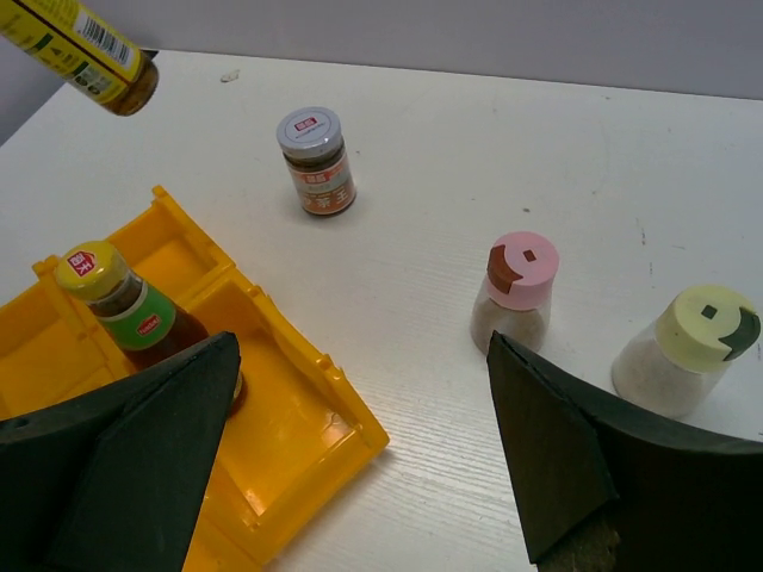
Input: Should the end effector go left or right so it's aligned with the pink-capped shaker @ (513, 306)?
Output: Right.
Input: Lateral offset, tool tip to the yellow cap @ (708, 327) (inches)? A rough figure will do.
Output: 8 inches right.
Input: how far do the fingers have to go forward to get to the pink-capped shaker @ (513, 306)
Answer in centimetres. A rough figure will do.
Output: 12 centimetres.
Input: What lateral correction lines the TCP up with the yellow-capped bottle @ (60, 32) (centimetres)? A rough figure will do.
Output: 17 centimetres left.
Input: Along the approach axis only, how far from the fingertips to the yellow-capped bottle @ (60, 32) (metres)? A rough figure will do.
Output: 0.18 metres.
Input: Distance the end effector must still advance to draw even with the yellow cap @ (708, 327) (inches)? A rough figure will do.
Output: 3 inches.
